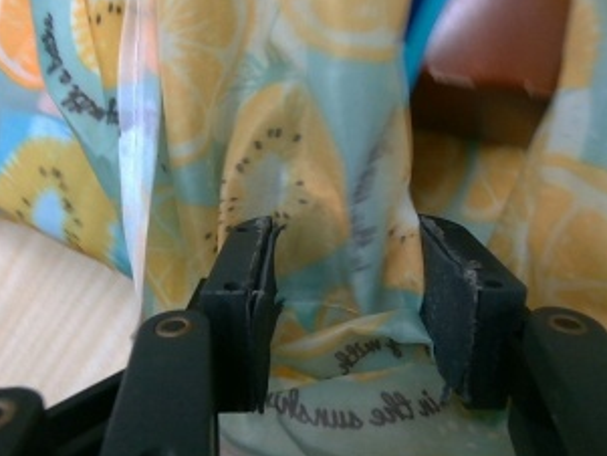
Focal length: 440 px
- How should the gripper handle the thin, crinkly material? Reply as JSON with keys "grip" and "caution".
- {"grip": "pinch a gathered fold gently between both jaws", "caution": "move slowly so it doesn't tear or slip"}
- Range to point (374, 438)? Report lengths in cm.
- 9.1 cm
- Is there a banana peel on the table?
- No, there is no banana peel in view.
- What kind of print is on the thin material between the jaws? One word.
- Fruit
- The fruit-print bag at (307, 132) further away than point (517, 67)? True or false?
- false
